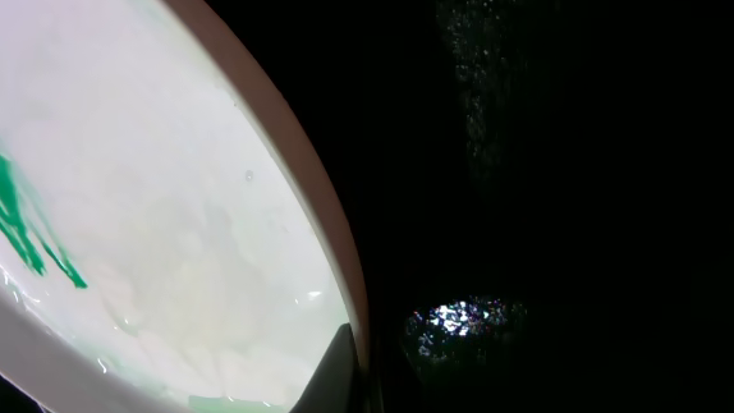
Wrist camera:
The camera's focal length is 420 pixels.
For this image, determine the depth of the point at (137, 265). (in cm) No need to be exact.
12 cm.

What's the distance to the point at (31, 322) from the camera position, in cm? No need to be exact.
15 cm.

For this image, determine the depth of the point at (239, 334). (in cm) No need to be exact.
11 cm.

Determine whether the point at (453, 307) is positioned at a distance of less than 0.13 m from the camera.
Yes.

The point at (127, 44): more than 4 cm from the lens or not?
Yes.

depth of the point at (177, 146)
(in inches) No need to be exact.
4 in.

